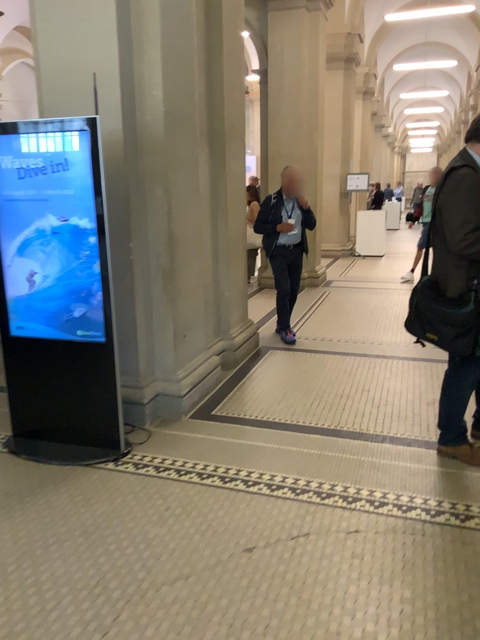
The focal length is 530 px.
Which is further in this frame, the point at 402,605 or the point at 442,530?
the point at 442,530

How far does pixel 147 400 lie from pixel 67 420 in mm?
529

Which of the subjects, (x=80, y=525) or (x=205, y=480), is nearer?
(x=80, y=525)

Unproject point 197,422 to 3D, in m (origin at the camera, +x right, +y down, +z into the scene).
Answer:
(-0.28, 0.68, 3.44)

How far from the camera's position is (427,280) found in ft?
8.81

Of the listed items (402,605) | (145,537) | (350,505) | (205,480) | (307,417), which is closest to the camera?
(402,605)

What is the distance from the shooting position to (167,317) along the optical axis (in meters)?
3.46

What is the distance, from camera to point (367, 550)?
220 centimetres

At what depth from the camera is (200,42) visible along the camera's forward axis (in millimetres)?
4020

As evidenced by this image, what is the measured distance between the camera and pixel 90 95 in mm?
3105

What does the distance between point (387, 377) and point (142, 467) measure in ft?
7.04

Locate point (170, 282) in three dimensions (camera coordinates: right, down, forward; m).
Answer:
(-0.46, -0.23, 3.44)

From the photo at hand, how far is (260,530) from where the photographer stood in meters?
2.34

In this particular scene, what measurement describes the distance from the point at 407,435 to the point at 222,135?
2683mm

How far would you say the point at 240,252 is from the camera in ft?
15.7

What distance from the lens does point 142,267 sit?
3.35 metres

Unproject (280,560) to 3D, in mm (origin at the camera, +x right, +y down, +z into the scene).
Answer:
(157, 976, 2143)

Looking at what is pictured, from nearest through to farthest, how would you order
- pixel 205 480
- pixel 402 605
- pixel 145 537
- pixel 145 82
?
pixel 402 605 < pixel 145 537 < pixel 205 480 < pixel 145 82

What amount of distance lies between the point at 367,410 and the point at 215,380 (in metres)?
1.17

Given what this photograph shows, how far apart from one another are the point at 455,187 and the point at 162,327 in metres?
1.92

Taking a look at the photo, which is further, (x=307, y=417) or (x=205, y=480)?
(x=307, y=417)

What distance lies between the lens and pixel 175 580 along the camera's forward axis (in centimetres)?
204

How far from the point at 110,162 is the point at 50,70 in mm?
635
